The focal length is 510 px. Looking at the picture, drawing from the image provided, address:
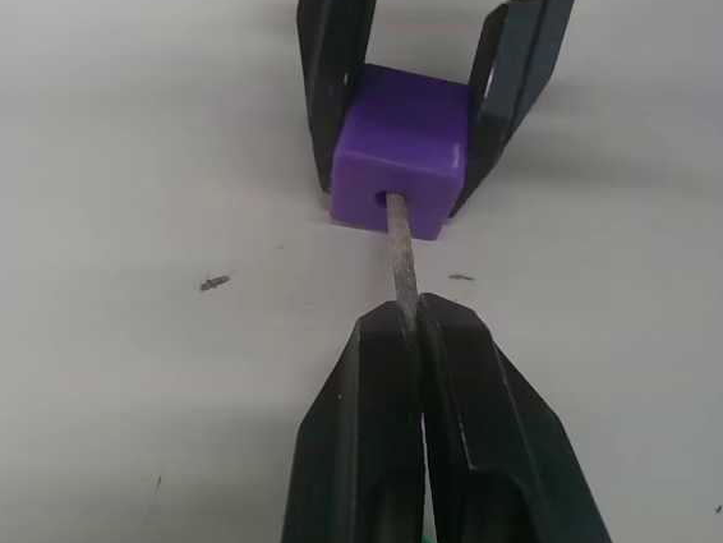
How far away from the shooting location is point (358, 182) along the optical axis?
0.117 m

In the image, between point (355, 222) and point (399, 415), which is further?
point (355, 222)

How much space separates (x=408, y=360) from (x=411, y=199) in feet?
0.180

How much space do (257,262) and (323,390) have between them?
0.061m

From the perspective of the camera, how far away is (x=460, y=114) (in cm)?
11.8

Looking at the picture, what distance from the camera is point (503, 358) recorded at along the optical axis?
0.244ft

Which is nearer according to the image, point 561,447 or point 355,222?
point 561,447

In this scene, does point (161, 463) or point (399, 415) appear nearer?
point (399, 415)

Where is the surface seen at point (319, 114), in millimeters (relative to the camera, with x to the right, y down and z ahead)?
(-9, -36, 115)

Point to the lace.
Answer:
(400, 263)

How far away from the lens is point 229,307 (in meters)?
0.121

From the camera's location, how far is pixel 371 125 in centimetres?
11.5

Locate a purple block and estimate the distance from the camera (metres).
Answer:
(400, 171), 0.111 metres

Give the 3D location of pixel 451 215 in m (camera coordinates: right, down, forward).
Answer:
(0.024, -0.015, 0.133)

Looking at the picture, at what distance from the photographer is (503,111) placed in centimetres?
11.0

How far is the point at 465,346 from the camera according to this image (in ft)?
0.238

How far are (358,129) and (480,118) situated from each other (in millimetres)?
28

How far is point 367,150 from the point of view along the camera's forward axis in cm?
11.1
